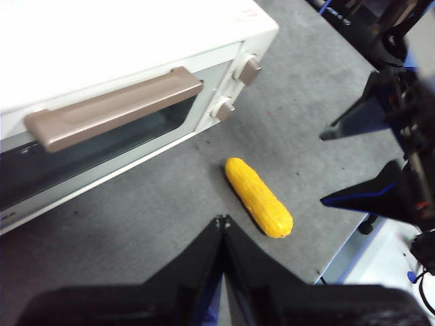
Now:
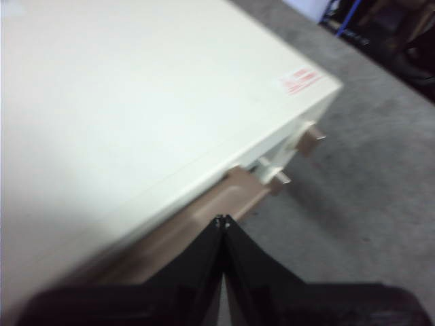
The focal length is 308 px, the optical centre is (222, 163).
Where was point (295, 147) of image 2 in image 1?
[240, 78]
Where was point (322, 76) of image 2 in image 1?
[264, 17]
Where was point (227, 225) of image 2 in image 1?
on the gripper
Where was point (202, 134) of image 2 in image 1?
[156, 36]
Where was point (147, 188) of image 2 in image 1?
[110, 61]
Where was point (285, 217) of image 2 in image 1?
[233, 148]
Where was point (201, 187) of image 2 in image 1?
[150, 71]
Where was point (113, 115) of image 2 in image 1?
[90, 11]
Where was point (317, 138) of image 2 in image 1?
[257, 68]
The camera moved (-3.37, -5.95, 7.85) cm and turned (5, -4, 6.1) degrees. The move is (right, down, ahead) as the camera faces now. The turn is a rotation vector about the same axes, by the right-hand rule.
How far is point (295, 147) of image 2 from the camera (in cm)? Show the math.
In image 1: (240, 78)
Lens distortion: small
Without the rotation = (240, 78) rotated by (-5, 4, -6.1) degrees = (253, 103)
Parallax in y = 103 - 147 = -44 px
Pixels from centre = 103 - 163 = -60 px
Depth = (focal length * move down - pixels from centre * move ahead) / parallax = (308 * (-5.95) - (-60) * 7.85) / (-44) = (-1832.6 - (-471)) / (-44) = -1361.6 / (-44) = 30.9 cm
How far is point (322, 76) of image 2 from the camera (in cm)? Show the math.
In image 1: (264, 17)
Lens distortion: small
Without the rotation = (264, 17) rotated by (-5, 4, -6.1) degrees = (270, 43)
Parallax in x = 270 - 322 = -52 px
Pixels from centre = 270 - 222 = 48 px
Depth = (focal length * move right - pixels from centre * move ahead) / parallax = (308 * (-3.37) - 48 * 7.85) / (-52) = (-1037.96 - 376.8) / (-52) = -1414.76 / (-52) = 27.2 cm
